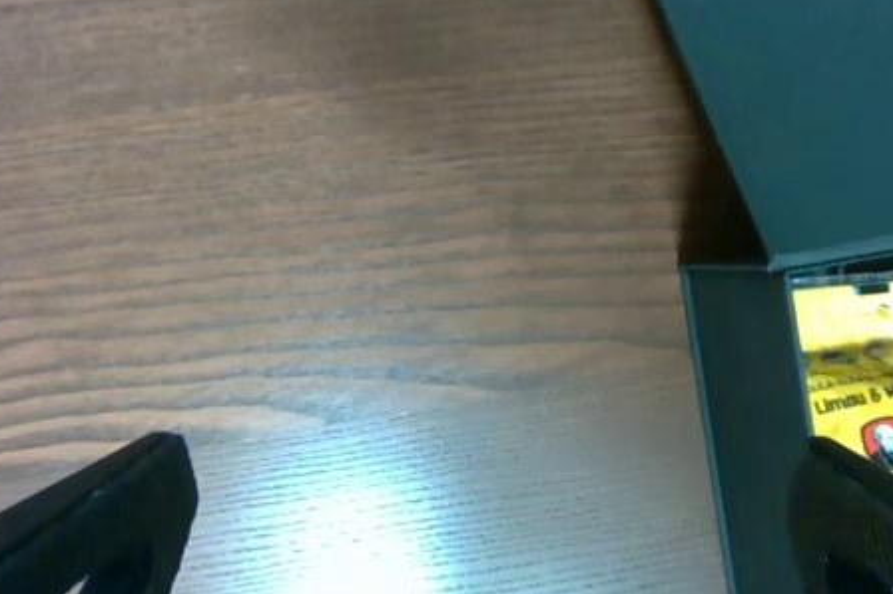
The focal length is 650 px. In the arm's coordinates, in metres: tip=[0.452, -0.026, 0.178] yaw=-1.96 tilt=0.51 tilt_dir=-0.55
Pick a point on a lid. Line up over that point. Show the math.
Lid: at (890, 8)
Spot straight below the gripper: (442, 339)
Error right in the image ≈ 0.175 m
Error up in the image ≈ 0.137 m
Image right, in the arm's axes = (cos(yaw), sin(yaw)) = (cos(-1.96), sin(-1.96)) = (-0.379, -0.925)
Image up, in the arm's axes = (-sin(yaw), cos(yaw)) = (0.925, -0.379)
Move = error right · image right + error up · image up = 0.175 · (-0.379, -0.925) + 0.137 · (0.925, -0.379) = (0.060, -0.214) m
New position = tip + move = (0.452, -0.026) + (0.060, -0.214) = (0.512, -0.240) m
Length of the move = √(0.060² + (-0.214)²) = 0.222 m
Lined up already (within 0.02 m)? 0.222 ≥ 0.02, so no
